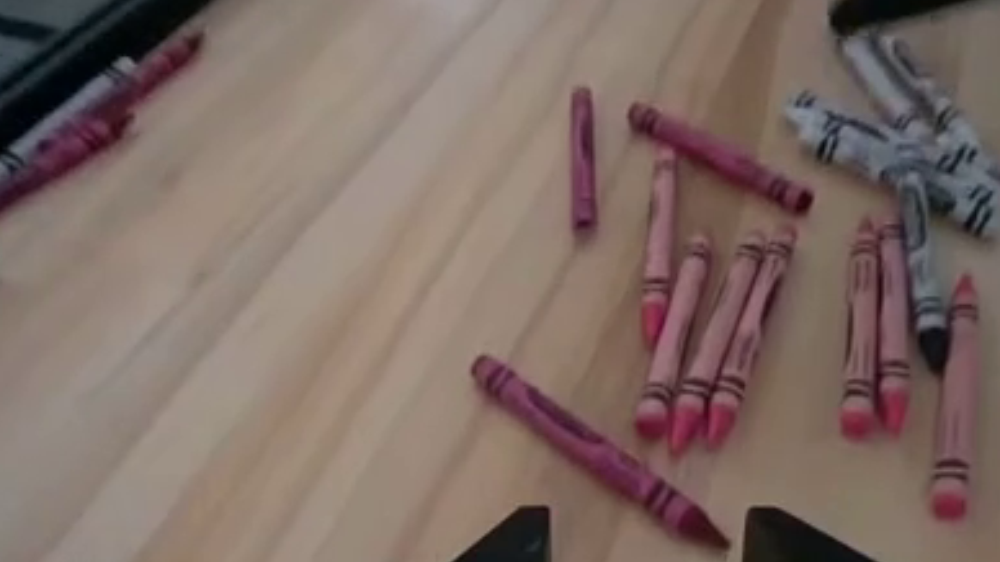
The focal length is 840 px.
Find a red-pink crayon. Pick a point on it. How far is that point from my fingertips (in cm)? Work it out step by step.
Where the fingertips would meet: at (662, 550), depth ≈ 11.0 cm
Red-pink crayon: at (576, 439), depth ≈ 23.5 cm
Forward = object depth - fingertip depth = 23.5 - 11.0 = 12.5 cm
Right of the fingertips ≈ -1.3 cm
Down from the fingertips ≈ -0.9 cm
Total distance = sqrt(forward^2 + right^2 + down^2) = sqrt(12.5^2 + (-1.3)^2 + (-0.9)^2) = 12.6 cm
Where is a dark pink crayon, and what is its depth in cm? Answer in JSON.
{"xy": [96, 135], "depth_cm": 32.3}
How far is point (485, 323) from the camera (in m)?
0.27
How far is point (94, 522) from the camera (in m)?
0.23
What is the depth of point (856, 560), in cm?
8.8
